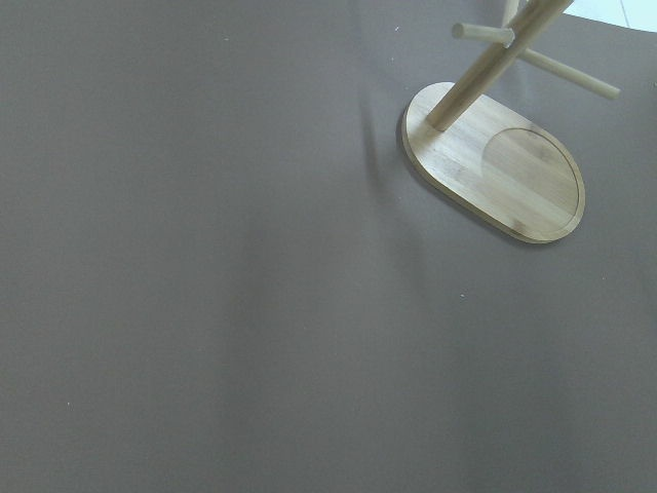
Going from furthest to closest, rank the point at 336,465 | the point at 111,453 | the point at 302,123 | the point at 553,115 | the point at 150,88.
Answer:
the point at 553,115 > the point at 302,123 > the point at 150,88 > the point at 336,465 > the point at 111,453

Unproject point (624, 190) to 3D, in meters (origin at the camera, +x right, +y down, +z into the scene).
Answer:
(0.341, -0.068, 0.550)

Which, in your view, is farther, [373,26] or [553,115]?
[553,115]

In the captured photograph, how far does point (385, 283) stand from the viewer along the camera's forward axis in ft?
1.391

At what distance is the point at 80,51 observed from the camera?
1.329ft

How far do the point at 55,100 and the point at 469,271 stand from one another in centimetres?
38.9

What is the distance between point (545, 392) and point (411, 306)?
15.1 cm

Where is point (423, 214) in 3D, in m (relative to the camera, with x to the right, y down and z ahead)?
(0.091, -0.034, 0.458)

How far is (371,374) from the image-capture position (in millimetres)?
396

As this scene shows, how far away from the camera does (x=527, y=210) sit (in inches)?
19.15

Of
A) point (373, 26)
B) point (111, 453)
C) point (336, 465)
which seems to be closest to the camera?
point (111, 453)

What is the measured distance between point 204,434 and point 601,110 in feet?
1.865

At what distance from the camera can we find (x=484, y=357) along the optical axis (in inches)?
16.98

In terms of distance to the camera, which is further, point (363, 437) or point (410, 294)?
point (410, 294)

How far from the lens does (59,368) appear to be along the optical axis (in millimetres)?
331

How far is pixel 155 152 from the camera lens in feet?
1.305

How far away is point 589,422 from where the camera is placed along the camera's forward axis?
0.444 metres

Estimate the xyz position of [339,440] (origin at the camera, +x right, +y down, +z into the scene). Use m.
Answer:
(0.008, 0.149, 0.372)

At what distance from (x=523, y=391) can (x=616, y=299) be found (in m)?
0.160

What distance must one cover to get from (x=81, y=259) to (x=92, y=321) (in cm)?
4.8

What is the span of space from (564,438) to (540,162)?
0.905 feet

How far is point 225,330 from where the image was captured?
372 millimetres
